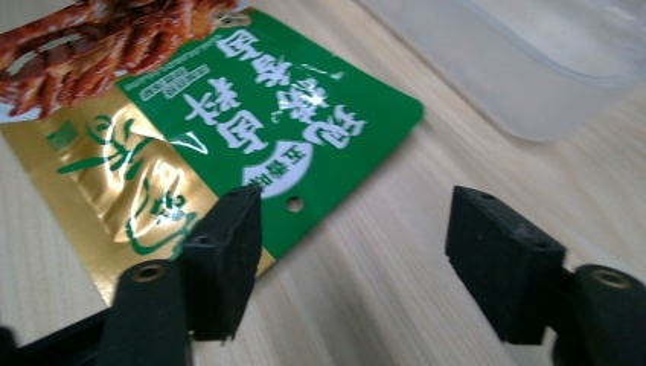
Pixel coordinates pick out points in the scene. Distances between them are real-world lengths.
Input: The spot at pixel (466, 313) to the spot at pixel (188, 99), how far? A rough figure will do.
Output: I get 164mm.
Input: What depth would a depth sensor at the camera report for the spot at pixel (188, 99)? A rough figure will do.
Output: Estimated at 172mm.
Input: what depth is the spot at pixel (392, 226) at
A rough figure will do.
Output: 147mm from the camera.
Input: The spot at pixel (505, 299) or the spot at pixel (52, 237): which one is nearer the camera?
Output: The spot at pixel (505, 299) is in front.
